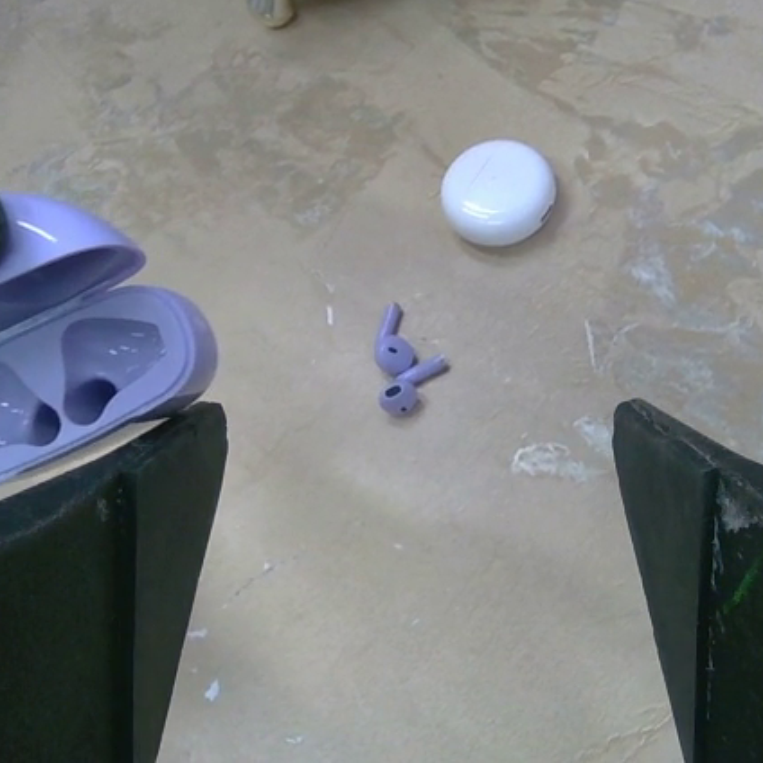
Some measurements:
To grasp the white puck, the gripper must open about 1.9 inches.
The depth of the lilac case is 4.1 inches.
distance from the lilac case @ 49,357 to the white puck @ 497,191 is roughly 8.7 inches
